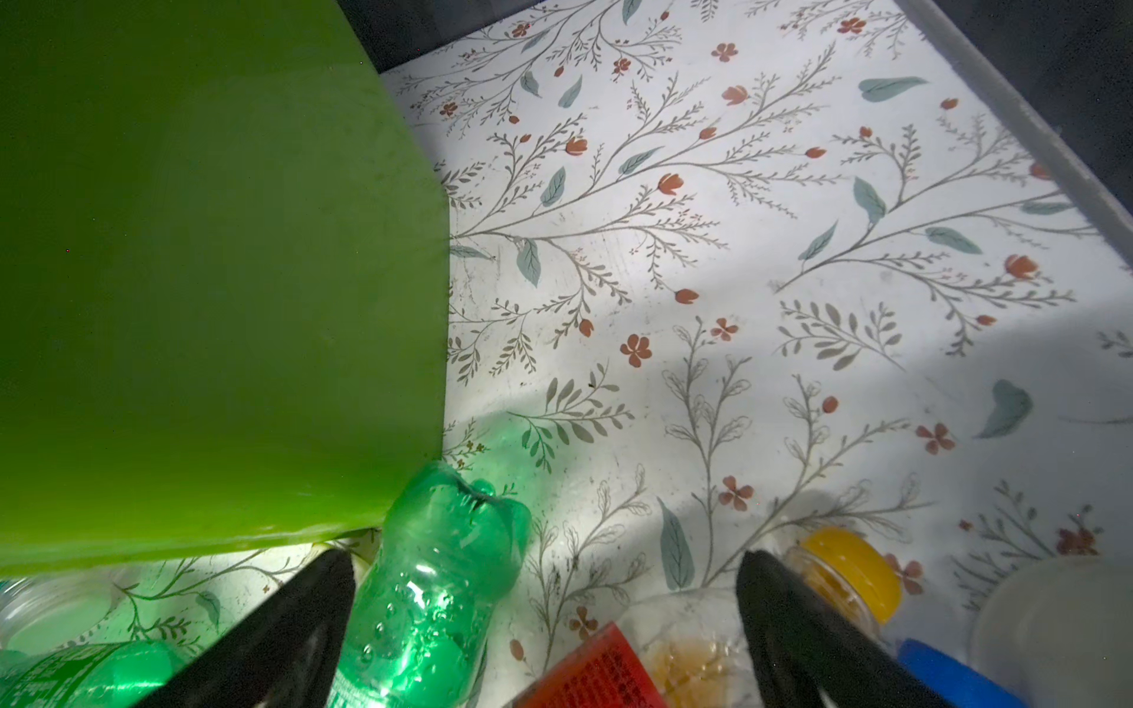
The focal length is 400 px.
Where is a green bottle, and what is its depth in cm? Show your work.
Location: (454, 534)
Opposite edges: (367, 578), (488, 626)
Size in pixels = √((488 - 367)² + (626 - 578)²) = 130 px
Actual size ≈ 5.0 cm
Distance from the camera = focal length × actual size / size in pixels = 400 × 5.0 / 130 = 15.4 cm
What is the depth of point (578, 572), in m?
0.185
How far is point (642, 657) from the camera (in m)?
0.167
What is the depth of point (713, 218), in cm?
23.0
